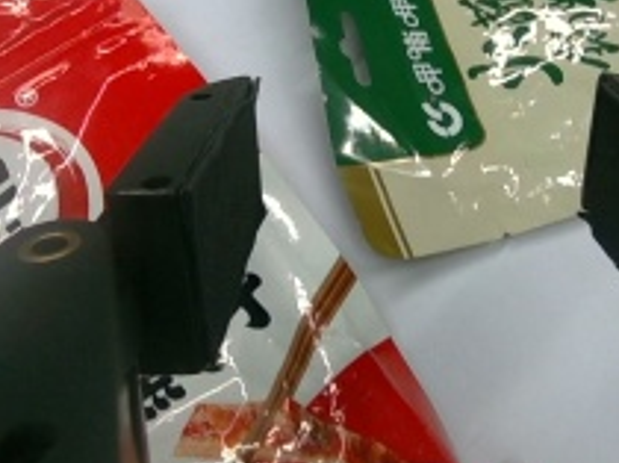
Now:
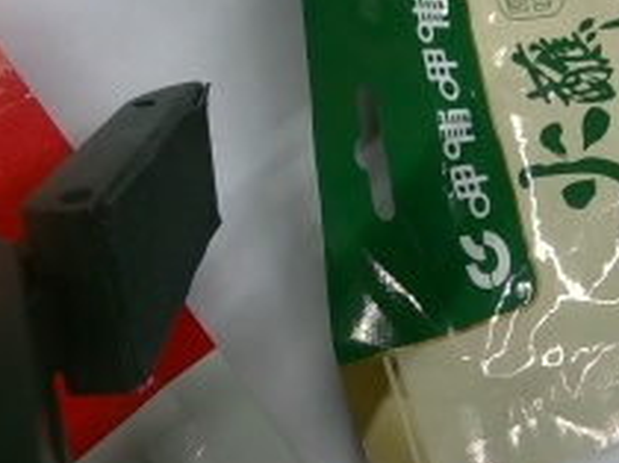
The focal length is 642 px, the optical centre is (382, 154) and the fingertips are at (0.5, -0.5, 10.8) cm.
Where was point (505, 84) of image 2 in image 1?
[454, 18]
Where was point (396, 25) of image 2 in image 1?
out of view
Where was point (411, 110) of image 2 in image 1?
[382, 30]
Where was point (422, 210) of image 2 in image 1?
[392, 87]
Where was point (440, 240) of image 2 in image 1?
[407, 104]
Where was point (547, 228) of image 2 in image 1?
[490, 102]
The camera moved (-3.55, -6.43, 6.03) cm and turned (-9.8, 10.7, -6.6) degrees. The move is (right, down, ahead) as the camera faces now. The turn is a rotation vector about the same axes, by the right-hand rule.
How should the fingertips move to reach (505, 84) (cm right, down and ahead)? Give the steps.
Same point in image 1: (454, 18)
Lens distortion: small
With the camera's turn undone = (454, 18) rotated by (9.8, -10.7, 6.6) degrees = (357, -98)
Parallax in y = -98 − 84 = -182 px
Pixels from centre = -98 − 154 = -252 px
Depth = (focal length × move down − pixels from centre × move ahead) / parallax = (642 × (-6.43) − (-252) × 6.03) / (-182) = (-4128.06 − (-1519.56)) / (-182) = -2608.5 / (-182) = 14.3 cm
Right of the camera = (x − centre x) × depth / focal length = (505 − 382) × 14.3 / 642 = 2.7 cm
Down from the camera = (y − centre y) × depth / focal length = (84 − 154) × 14.3 / 642 = -1.6 cm
From the fingertips = (right, down, depth) − fingertips = (2.7, -1.6, 14.3) − (0.5, -0.5, 10.8) = (2.2, -1.1, 3.5) cm
Between the fingers? no
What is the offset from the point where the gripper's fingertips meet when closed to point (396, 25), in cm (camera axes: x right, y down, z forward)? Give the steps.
Same point in image 1: out of view, so can't triangulate
Estimated depth ≈ 12.7 cm
Right of the camera = (x − centre x) × depth / focal length = (396 − 382) × 12.7 / 642 = 0.3 cm
Down from the camera = (y − centre y) × depth / focal length = (25 − 154) × 12.7 / 642 = -2.6 cm
From the fingertips = (right, down, depth) − fingertips = (0.3, -2.6, 12.7) − (0.5, -0.5, 10.8) = (-0.2, -2.1, 1.9) cm
Between the fingers? no
